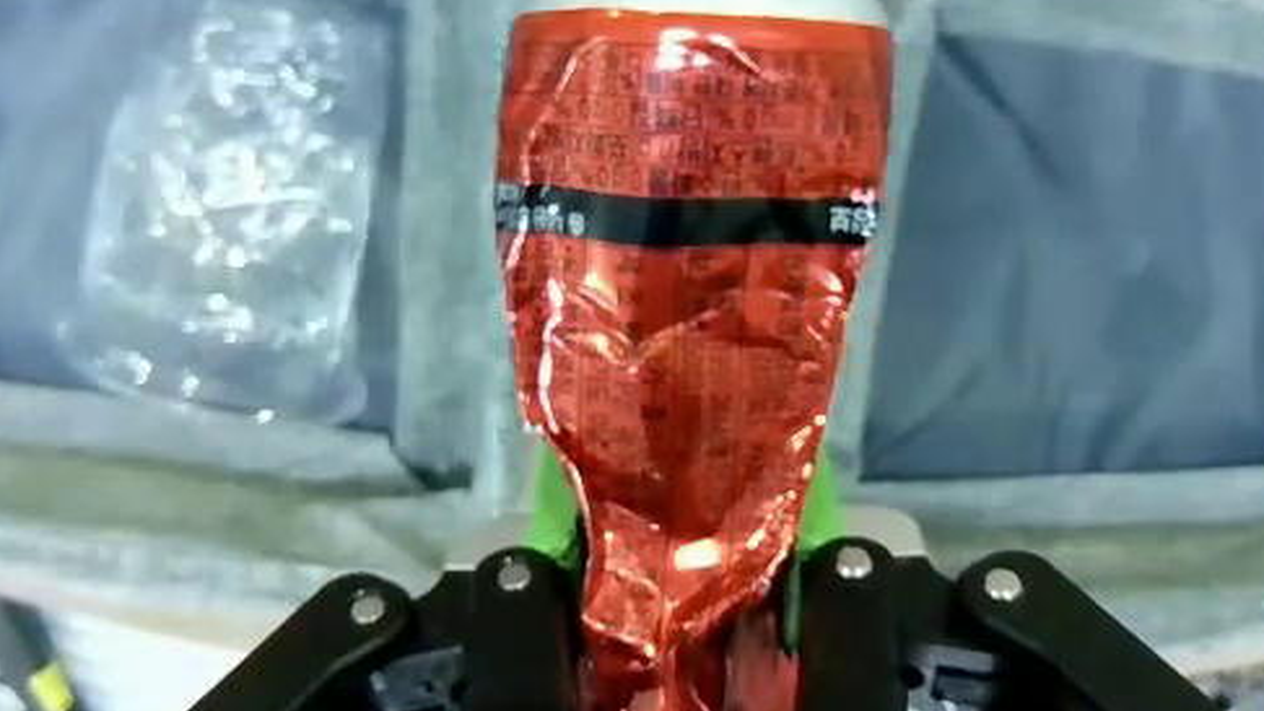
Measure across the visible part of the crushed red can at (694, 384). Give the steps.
Physical span ≈ 3.7 cm
Edges: (513, 371), (829, 395)
Span in pixels = √((829 − 513)² + (395 − 371)²) = 317 px
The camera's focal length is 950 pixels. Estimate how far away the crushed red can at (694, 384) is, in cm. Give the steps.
Depth = focal length × physical span / span in pixels = 950 × 3.7 / 317 = 11.1 cm
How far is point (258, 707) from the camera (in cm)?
8.4
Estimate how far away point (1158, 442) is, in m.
0.33
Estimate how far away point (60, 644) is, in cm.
54.1
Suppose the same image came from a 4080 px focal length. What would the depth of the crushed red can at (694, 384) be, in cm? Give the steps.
Depth = focal length × physical span / span in pixels = 4080 × 3.7 / 317 = 47.6 cm
